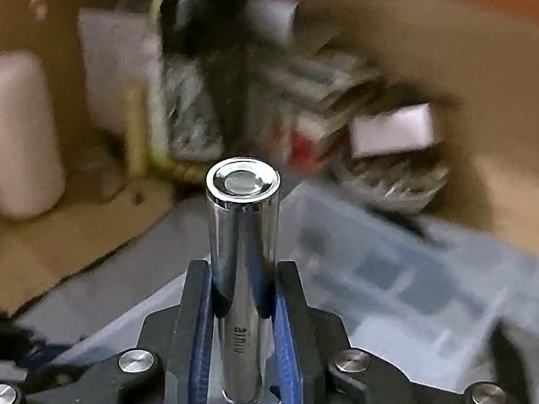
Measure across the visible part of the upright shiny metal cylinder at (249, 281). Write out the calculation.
Actual size ≈ 1.5 cm
Edges: (213, 281), (273, 281)
Size in pixels = 273 - 213 = 60 px
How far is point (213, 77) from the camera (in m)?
0.334
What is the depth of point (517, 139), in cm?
36.3
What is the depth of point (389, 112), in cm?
37.0
